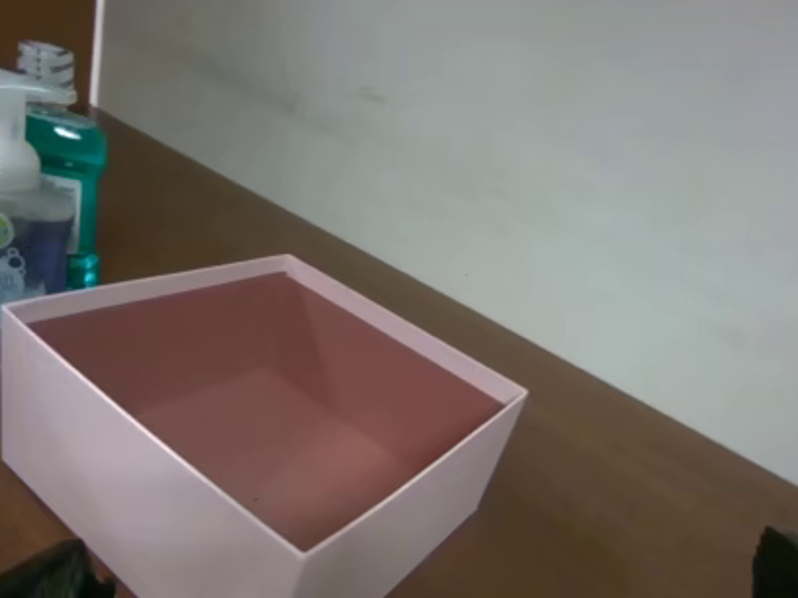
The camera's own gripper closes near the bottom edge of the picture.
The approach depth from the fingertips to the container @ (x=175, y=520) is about 12.0 centimeters.
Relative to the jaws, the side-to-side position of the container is 8.8 centimeters left.
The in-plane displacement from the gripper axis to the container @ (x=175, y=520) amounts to 8.8 centimeters left and 9.2 centimeters down.
